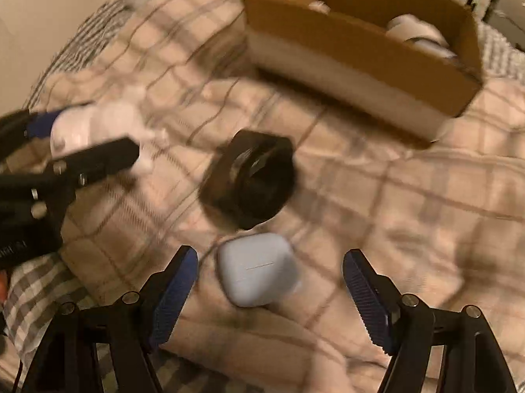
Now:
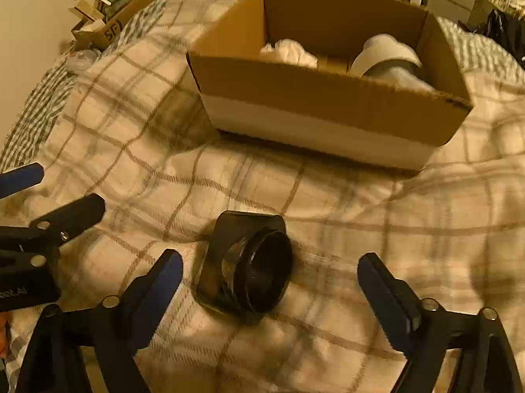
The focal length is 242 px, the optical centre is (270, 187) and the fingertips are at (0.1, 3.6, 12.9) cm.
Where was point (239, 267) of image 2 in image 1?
[242, 170]
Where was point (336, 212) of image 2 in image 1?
[343, 157]
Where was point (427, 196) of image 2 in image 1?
[429, 163]
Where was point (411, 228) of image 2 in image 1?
[407, 185]
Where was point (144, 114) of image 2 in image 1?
[194, 44]
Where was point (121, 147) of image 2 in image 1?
[168, 67]
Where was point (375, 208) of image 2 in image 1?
[378, 162]
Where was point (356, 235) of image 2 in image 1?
[355, 178]
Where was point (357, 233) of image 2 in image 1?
[356, 176]
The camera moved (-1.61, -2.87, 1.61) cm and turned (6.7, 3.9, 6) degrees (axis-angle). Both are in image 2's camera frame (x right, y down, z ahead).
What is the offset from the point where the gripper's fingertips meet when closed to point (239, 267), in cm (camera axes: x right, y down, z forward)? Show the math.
In image 1: (242, 170)
Lens distortion: too large to triangulate
Estimated depth ≈ 12.1 cm
Right of the camera ≈ -1.6 cm
Down from the camera ≈ 4.3 cm
From the fingertips = (right, down, depth) − fingertips = (-1.6, 4.3, 12.1) − (0.1, 3.6, 12.9) = (-1.7, 0.7, -0.8) cm
Between the fingers? yes
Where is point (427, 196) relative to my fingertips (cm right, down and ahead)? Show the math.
In image 1: (429, 163)
Lens distortion: too large to triangulate
Estimated depth ≈ 16.4 cm
Right of the camera ≈ 12.6 cm
Down from the camera ≈ 0.8 cm
From the fingertips = (right, down, depth) − fingertips = (12.6, 0.8, 16.4) − (0.1, 3.6, 12.9) = (12.5, -2.8, 3.5) cm
Between the fingers? no
